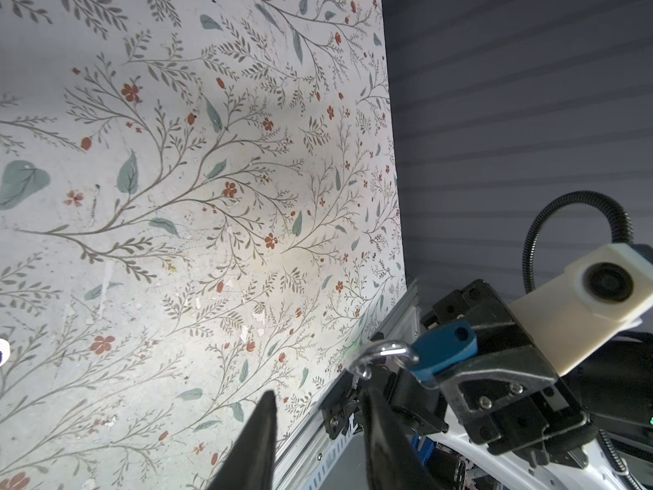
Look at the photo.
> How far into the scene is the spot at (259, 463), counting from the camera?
7 centimeters
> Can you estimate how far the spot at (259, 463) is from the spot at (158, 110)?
26 centimeters
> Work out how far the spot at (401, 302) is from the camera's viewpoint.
66 centimeters
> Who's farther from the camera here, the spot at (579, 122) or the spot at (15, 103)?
the spot at (579, 122)
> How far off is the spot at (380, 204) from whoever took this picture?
55 centimeters
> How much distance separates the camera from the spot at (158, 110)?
23 centimeters
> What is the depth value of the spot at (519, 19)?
46 centimeters
